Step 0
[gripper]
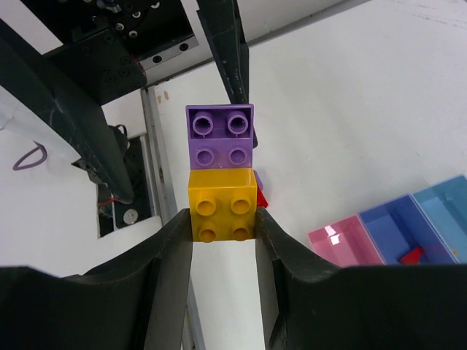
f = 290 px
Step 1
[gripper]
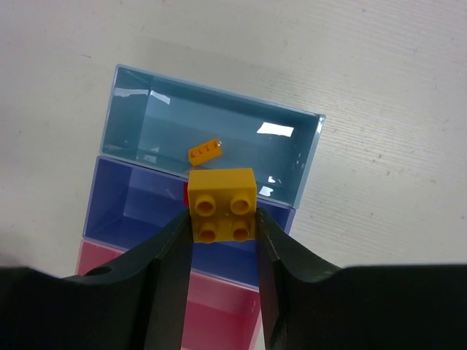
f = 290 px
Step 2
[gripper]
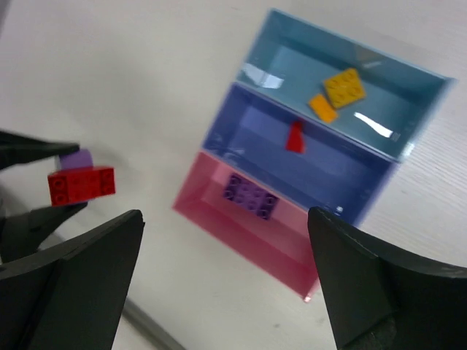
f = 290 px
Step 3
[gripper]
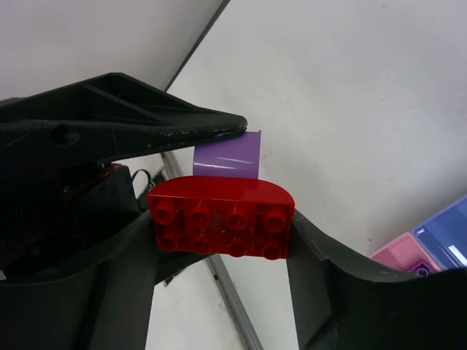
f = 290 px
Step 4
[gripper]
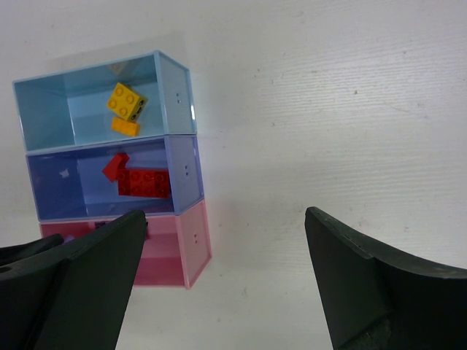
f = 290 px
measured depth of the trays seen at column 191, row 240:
290 millimetres.
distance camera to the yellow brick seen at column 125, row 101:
315 millimetres.
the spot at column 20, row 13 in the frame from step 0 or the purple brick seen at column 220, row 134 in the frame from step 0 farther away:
The spot at column 20, row 13 in the frame from step 0.
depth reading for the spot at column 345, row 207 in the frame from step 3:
348 millimetres.
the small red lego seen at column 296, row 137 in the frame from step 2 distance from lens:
313 millimetres.
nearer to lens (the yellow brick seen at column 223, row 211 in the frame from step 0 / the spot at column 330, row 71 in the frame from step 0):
The yellow brick seen at column 223, row 211 in the frame from step 0.
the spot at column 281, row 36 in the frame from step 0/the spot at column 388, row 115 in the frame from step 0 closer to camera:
The spot at column 388, row 115 in the frame from step 0.
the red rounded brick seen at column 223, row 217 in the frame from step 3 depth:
121 millimetres.
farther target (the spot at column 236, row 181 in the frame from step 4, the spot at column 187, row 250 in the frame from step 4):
The spot at column 236, row 181 in the frame from step 4.
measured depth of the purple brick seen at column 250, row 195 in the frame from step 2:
331 millimetres.
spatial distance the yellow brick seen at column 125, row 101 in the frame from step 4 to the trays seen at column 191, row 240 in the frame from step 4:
168 millimetres.
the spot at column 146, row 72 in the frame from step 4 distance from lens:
305 millimetres.
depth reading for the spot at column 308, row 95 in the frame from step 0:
580 millimetres.
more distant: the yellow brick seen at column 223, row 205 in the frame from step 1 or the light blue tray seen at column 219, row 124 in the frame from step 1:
The light blue tray.
